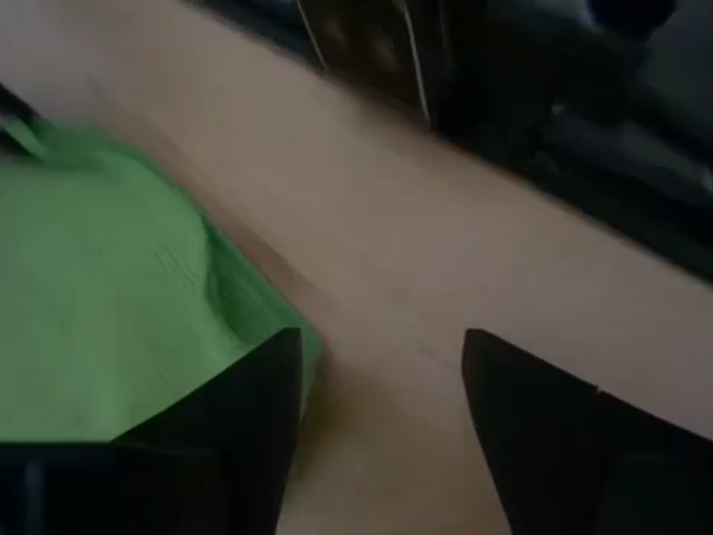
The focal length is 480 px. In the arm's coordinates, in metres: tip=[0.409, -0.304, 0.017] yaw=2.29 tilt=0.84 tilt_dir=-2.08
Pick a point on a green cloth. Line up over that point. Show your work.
Green cloth: at (69, 302)
Spot straight below the gripper: (413, 373)
Gap right in the image ≈ -0.127 m
Gap up in the image ≈ 0.036 m
Image right, in the arm's axes = (cos(yaw), sin(yaw)) = (cos(2.29), sin(2.29)) = (-0.659, 0.752)
Image up, in the arm's axes = (-sin(yaw), cos(yaw)) = (-0.752, -0.659)
Move = gap right × image right + gap up × image up = -0.127 × (-0.659, 0.752) + 0.036 × (-0.752, -0.659) = (0.057, -0.119) m
Goal = tip + move = (0.409, -0.304) + (0.057, -0.119) = (0.466, -0.423) m
Distance to move = √(0.057² + (-0.119)²) = 0.132 m
Lined up before moving (within 0.02 m)? 0.132 ≥ 0.02, so no
